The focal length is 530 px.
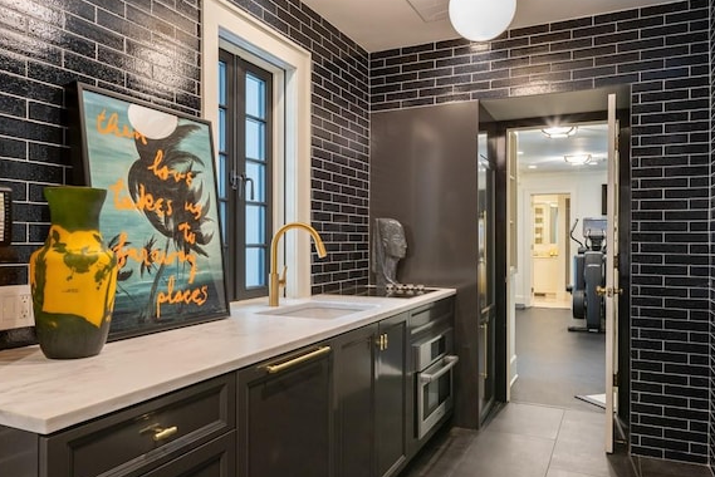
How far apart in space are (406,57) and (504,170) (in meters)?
1.06

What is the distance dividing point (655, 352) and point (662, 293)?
0.33m

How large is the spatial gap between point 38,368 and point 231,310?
1.11 m

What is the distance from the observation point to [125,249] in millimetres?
1658

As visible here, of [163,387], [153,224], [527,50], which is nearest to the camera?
[163,387]

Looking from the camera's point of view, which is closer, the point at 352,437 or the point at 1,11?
the point at 1,11

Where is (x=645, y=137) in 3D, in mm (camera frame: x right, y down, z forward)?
(1575, -553, 2937)

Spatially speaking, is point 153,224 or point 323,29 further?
point 323,29

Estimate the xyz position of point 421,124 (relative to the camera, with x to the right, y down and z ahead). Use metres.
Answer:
(0.41, -0.73, 3.41)

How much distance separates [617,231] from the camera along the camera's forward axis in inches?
118

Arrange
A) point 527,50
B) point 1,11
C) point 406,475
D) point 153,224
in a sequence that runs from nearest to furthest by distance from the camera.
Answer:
point 1,11 < point 153,224 < point 406,475 < point 527,50

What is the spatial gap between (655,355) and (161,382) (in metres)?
2.73

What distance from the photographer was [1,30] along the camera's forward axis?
1.40m

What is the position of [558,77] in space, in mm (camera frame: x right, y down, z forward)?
(1176, -944, 3138)

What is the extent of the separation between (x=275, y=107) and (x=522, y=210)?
7601 mm

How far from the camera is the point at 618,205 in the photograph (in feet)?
10.5

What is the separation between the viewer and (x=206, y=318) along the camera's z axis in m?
1.94

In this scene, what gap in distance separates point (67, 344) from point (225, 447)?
18.3 inches

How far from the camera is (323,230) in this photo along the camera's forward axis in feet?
9.88

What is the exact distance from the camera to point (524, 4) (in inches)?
114

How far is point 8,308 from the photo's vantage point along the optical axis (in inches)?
55.0

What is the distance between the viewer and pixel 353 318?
2037 millimetres

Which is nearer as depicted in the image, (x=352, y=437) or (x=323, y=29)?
(x=352, y=437)
